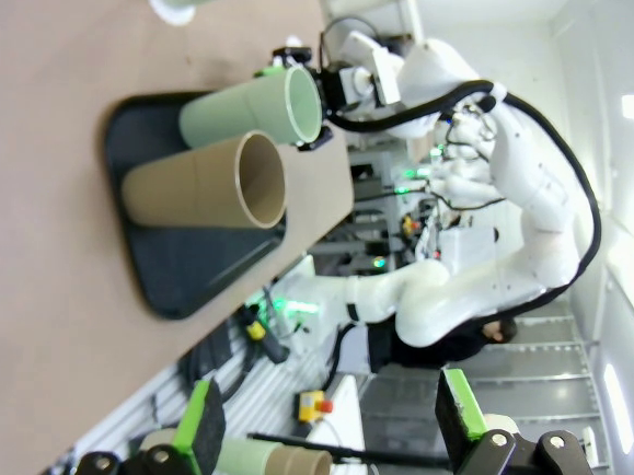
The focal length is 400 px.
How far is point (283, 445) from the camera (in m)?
0.646
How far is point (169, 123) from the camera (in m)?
0.454
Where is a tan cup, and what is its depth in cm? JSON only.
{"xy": [225, 185], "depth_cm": 31.5}
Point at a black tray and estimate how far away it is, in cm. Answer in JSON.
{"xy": [185, 265], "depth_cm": 48.0}
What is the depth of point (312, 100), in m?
0.456
